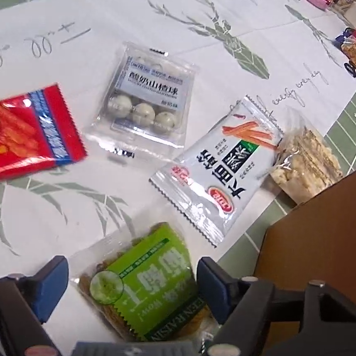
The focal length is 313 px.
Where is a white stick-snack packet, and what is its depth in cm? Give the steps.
Position in the image: (221, 163)
Edges: (199, 139), (253, 194)
Size in the image = sqrt((253 - 199)**2 + (194 - 139)**2) = 77 px
Physical size ~ 5.8 cm
Distance from the camera = focal length * physical size / size in the image = 313 * 5.8 / 77 = 23.6 cm
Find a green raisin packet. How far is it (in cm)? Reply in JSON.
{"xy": [147, 295], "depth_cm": 15.4}
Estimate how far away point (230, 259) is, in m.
0.200
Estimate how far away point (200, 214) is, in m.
0.206
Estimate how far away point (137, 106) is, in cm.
21.7
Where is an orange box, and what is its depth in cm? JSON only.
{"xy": [346, 233], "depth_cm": 12.8}
